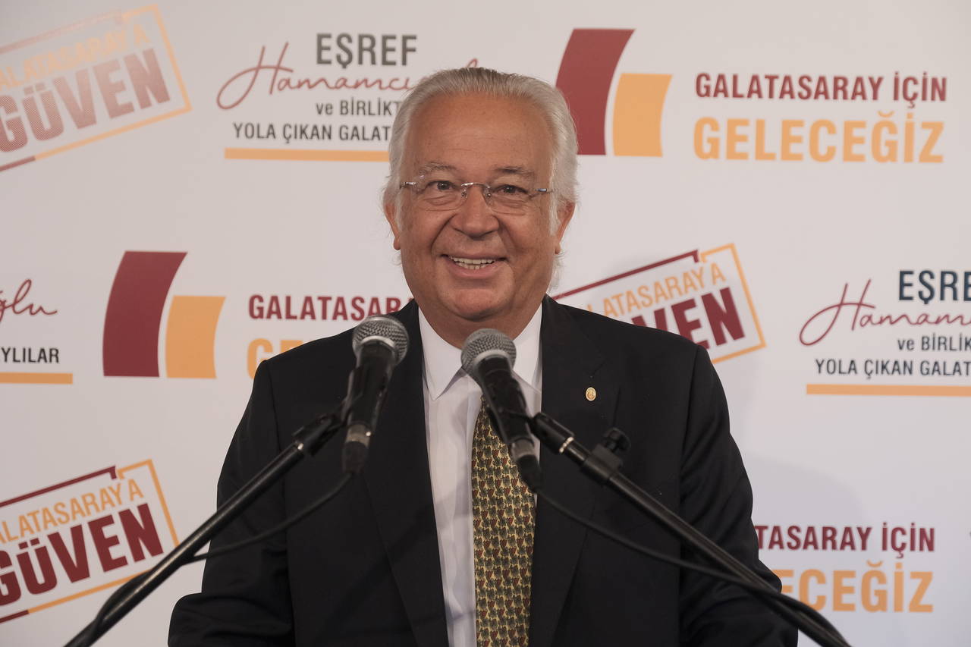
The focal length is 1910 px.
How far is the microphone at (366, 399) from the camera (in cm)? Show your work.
Edge pixels: (380, 316), (358, 471)
Physical span across the line of sight ≈ 13.7 cm
Span in the image = √((380 − 358)² + (471 − 316)²) = 157 px
Depth = focal length × physical span / span in the image = 1910 × 13.7 / 157 = 166.7 cm
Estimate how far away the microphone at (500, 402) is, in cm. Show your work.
Edge pixels: (493, 329), (529, 489)
Physical span across the line of sight ≈ 14.4 cm
Span in the image = √((529 − 493)² + (489 − 329)²) = 164 px
Depth = focal length × physical span / span in the image = 1910 × 14.4 / 164 = 167.7 cm
